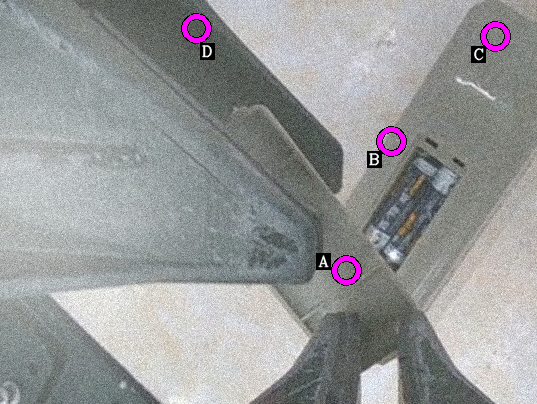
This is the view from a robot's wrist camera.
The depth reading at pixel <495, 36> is 9.7 inches.
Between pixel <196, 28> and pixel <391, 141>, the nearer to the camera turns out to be pixel <196, 28>.
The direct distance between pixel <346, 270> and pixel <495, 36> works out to 5.5 inches.
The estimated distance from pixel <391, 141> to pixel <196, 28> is 5.1 inches.
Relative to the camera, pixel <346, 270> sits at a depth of 5.8 inches.
